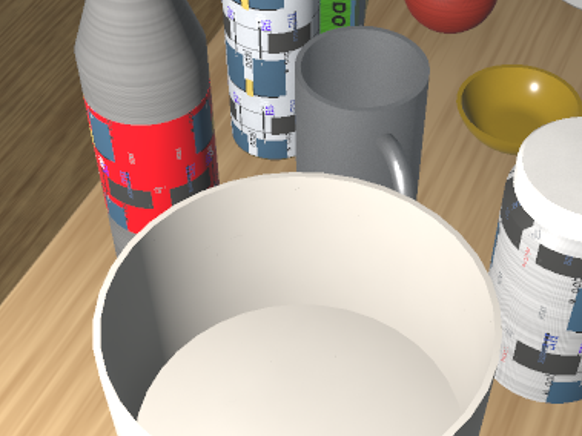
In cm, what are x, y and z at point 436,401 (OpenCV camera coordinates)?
(7.2, 9.0, 53.2)

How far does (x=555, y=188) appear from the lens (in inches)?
17.80

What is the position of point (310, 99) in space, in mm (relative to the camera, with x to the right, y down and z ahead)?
(10, -57, 535)

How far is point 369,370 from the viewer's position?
545mm

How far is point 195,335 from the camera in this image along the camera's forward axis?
0.562m

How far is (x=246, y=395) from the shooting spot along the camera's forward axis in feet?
1.760

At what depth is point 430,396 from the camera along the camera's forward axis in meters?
0.534

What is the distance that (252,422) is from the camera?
52.5 cm

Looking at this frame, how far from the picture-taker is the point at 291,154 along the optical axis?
65.2cm

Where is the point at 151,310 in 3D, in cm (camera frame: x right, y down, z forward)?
(-6.6, 4.4, 51.8)

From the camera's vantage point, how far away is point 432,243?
50.3 cm

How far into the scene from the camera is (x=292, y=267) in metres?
0.556
